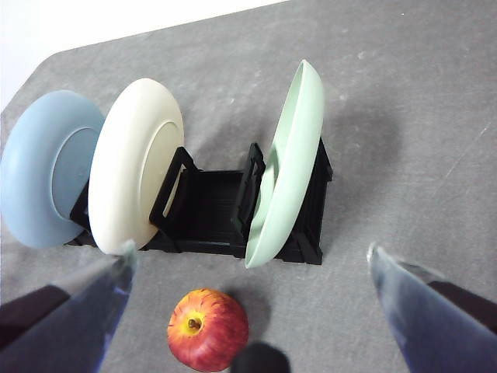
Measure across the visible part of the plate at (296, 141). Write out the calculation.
Physical size ≈ 16.4 cm
Edges: (261, 264), (316, 72)
Apparent size = √((316 - 261)² + (264 - 72)²) = 200 px
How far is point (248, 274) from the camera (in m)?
0.401
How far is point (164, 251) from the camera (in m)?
0.460
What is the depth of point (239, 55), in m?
0.655
